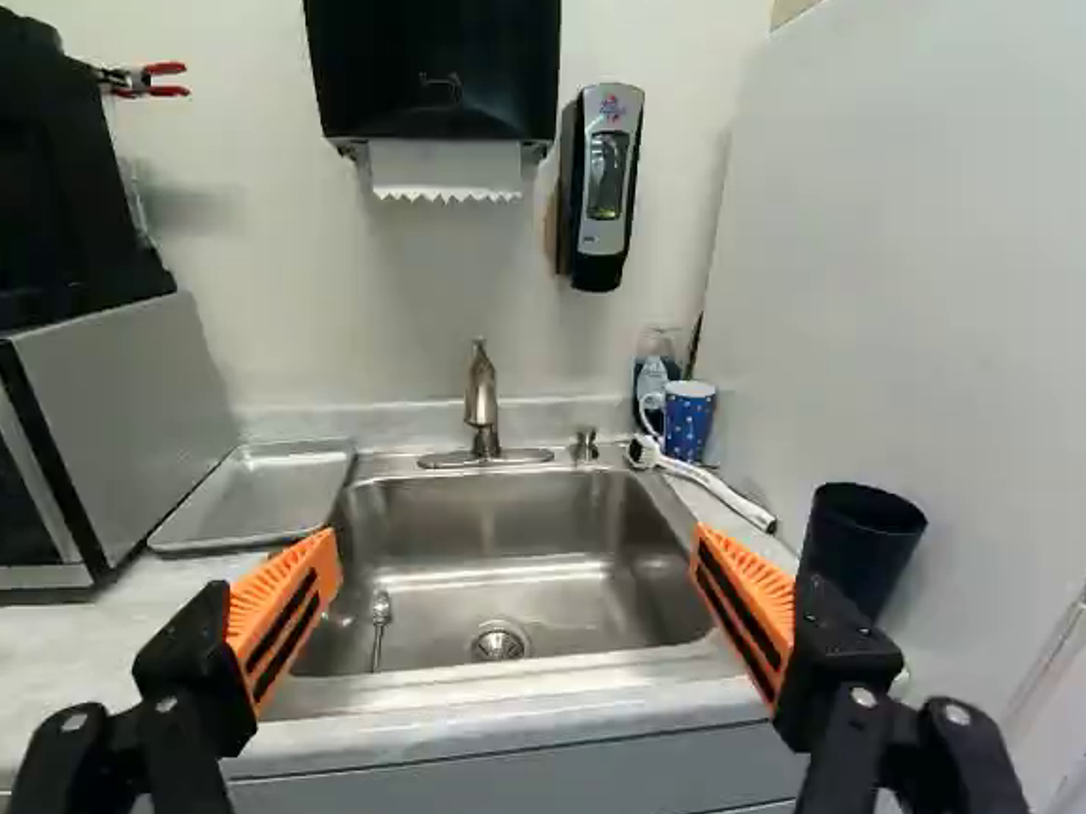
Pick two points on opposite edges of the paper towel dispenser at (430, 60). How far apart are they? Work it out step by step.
Physical span ≈ 28.8 cm
Edge pixels: (312, 60), (559, 60)
Span in pixels = 559 − 312 = 247 px
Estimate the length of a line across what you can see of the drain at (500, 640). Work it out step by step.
Physical span ≈ 8.5 cm
Edge pixels: (474, 640), (525, 640)
Span in pixels = 525 − 474 = 51 px
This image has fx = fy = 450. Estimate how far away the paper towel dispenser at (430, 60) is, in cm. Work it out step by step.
Distance = focal length × physical span / span in pixels = 450 × 28.8 / 247 = 52.5 cm
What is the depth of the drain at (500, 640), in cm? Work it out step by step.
Distance = focal length × physical span / span in pixels = 450 × 8.5 / 51 = 75.0 cm
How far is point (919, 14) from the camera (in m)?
0.408
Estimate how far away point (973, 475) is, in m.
0.383
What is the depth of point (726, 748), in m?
0.463
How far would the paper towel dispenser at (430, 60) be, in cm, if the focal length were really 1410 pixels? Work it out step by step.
Distance = focal length × physical span / span in pixels = 1410 × 28.8 / 247 = 164.4 cm
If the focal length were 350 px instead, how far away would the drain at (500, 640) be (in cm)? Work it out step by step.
Distance = focal length × physical span / span in pixels = 350 × 8.5 / 51 = 58.3 cm
